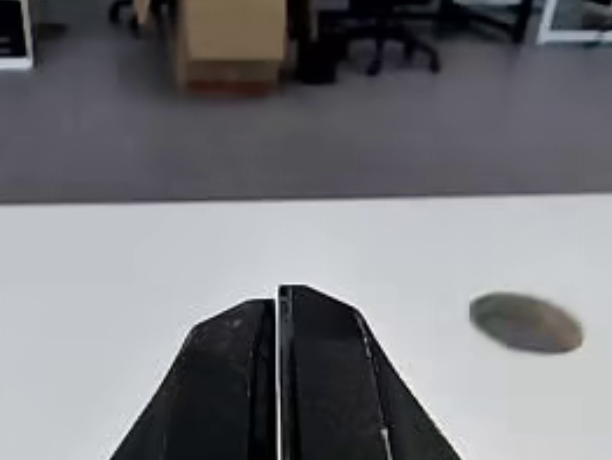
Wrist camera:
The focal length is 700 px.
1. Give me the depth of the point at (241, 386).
Maybe 7.2 cm.
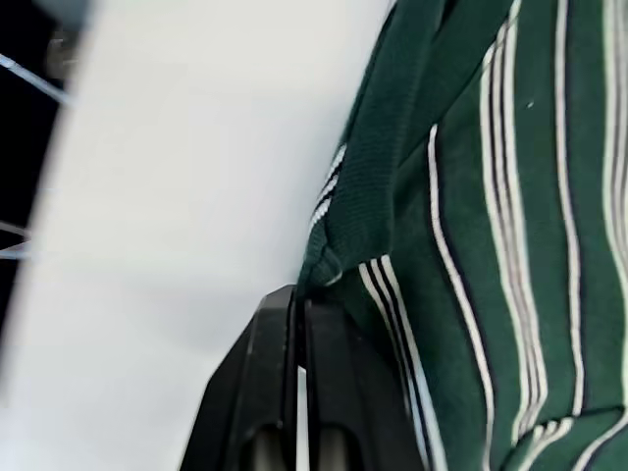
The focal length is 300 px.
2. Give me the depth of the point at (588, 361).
Maybe 12.9 cm.
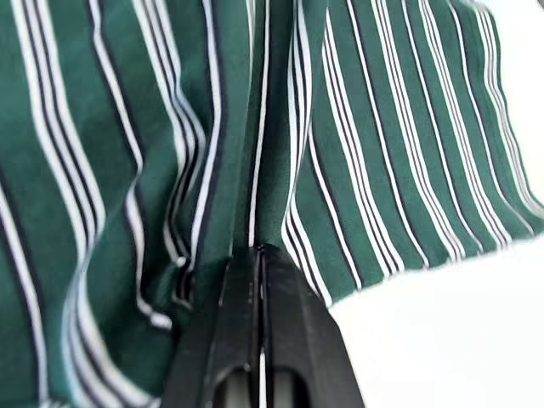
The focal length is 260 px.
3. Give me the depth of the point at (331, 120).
Maybe 13.2 cm.
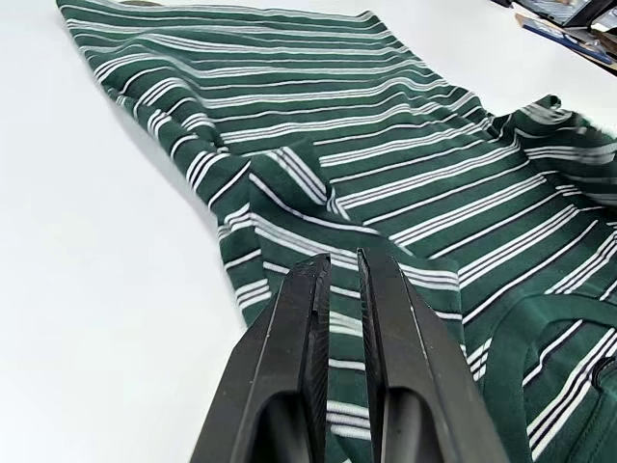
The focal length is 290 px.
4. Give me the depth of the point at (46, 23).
Maybe 24.6 cm.
